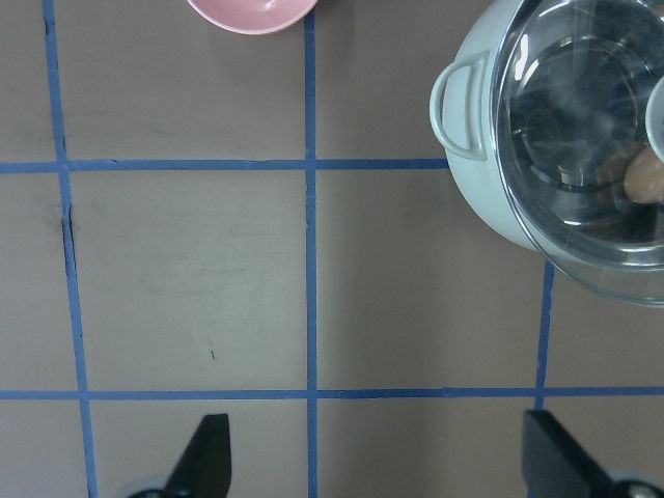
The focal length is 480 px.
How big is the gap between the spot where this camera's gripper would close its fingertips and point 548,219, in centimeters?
25.0

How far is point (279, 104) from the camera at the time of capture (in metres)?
0.455

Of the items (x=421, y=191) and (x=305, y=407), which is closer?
(x=421, y=191)

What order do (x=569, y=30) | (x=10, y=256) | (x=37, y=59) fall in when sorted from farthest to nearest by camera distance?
(x=10, y=256), (x=37, y=59), (x=569, y=30)

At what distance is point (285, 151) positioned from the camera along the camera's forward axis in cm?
46.2

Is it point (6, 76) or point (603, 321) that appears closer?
point (6, 76)

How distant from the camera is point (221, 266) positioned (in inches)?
18.90

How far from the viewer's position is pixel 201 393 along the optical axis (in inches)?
19.77

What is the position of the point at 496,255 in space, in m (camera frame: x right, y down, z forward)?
(0.160, 0.008, 0.481)

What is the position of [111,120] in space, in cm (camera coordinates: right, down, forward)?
(-21.4, -12.1, 45.6)

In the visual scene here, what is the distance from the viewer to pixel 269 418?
507mm

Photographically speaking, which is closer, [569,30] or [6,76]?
[569,30]

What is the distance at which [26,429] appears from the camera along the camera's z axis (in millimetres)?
508

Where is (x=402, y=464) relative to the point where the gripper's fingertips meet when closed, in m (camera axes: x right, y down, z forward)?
(0.059, 0.175, 0.357)

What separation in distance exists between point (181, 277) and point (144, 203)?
3.16 inches

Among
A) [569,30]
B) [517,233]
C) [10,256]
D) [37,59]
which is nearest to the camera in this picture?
[517,233]

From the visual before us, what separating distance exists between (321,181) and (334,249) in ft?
0.226

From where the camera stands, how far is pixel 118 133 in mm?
458

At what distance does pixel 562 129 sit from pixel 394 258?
0.627 feet

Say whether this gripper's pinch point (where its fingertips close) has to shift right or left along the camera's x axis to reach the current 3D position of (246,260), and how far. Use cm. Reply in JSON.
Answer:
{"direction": "left", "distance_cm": 10.2}

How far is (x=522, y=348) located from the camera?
0.497 metres

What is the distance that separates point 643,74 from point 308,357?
1.326 feet

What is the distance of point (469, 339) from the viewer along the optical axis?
495 mm

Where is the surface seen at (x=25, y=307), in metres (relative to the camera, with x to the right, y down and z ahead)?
(-0.316, 0.060, 0.486)

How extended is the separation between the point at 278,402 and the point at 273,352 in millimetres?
55

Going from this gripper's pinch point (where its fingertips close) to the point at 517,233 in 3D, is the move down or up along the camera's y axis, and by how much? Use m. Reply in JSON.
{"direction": "up", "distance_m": 0.069}

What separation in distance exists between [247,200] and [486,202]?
0.743 ft
